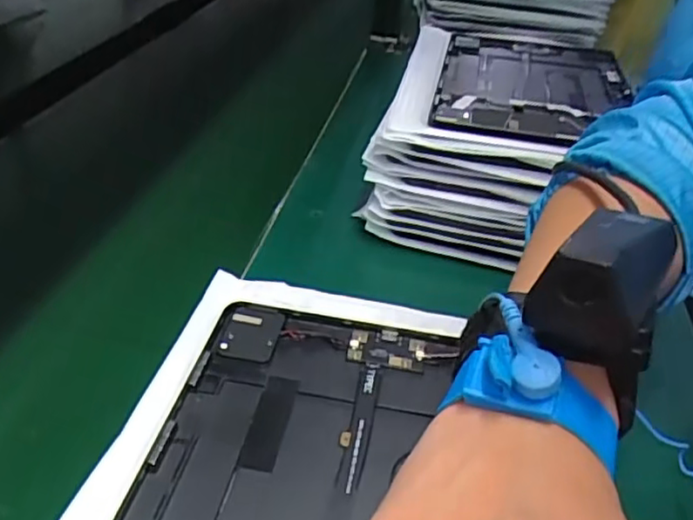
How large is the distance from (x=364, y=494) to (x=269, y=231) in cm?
32.3

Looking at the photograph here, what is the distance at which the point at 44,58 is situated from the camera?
1268 mm

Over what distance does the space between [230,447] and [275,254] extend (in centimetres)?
28.6

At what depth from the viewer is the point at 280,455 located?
261 mm

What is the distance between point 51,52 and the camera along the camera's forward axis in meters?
1.26

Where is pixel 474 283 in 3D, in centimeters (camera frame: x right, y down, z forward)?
(10.5, 2.0, 53.0)

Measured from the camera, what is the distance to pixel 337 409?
0.928 feet

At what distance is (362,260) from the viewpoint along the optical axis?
554mm

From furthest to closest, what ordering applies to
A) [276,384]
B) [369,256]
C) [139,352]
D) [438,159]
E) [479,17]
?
[479,17] → [369,256] → [438,159] → [139,352] → [276,384]

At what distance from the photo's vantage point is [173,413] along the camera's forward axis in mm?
270

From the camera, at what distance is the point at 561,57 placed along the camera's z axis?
0.68m

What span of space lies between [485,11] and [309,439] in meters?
0.93

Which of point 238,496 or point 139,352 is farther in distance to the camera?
point 139,352

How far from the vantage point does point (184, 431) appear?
266 mm

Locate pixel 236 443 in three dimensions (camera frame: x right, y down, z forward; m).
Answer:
(-0.045, 0.075, 0.265)

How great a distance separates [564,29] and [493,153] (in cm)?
70.6

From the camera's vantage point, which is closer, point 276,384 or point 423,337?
point 276,384

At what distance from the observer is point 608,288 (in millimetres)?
193

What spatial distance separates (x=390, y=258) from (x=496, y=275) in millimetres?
89

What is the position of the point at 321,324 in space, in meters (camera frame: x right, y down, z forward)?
(-0.013, 0.032, 0.326)

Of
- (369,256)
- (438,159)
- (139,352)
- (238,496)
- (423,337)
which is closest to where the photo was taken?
(238,496)

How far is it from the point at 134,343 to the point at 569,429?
32.4cm

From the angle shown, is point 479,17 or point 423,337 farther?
point 479,17
